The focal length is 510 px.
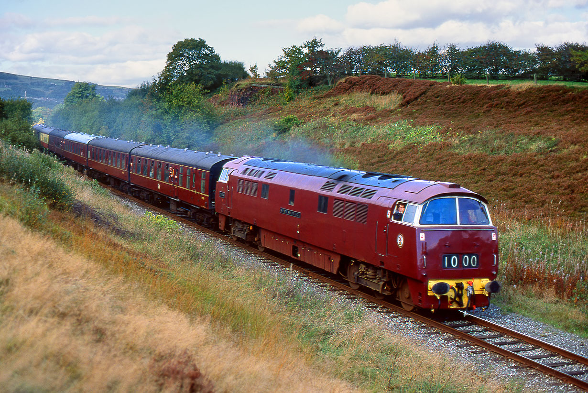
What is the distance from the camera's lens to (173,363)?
5.16m

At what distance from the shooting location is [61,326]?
514 cm

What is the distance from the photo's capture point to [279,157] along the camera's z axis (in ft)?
127

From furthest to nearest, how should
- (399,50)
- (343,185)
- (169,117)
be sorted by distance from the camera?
(399,50), (169,117), (343,185)

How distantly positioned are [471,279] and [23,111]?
5825 centimetres

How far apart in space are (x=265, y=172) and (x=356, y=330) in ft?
30.5

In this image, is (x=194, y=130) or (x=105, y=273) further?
(x=194, y=130)

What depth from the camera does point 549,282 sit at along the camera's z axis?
12.9m

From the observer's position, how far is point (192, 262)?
506 inches

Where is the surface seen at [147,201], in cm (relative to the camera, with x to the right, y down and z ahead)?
(-838, 32, 2898)

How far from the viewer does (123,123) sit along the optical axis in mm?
60000

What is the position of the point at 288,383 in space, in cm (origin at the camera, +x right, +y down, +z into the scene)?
(-7, 225, 608)

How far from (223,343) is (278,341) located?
146 centimetres

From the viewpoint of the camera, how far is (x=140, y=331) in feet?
18.9

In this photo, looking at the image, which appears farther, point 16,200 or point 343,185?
point 343,185

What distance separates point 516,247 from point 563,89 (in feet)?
71.5

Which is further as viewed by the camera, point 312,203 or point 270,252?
point 270,252

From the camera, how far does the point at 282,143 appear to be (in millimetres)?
42375

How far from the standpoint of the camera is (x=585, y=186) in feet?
68.9

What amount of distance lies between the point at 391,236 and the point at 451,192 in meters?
1.66

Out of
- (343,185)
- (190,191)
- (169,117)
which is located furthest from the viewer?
(169,117)

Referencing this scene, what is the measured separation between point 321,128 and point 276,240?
27540mm

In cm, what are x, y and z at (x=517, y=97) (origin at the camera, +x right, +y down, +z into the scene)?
(1516, -670, 3428)
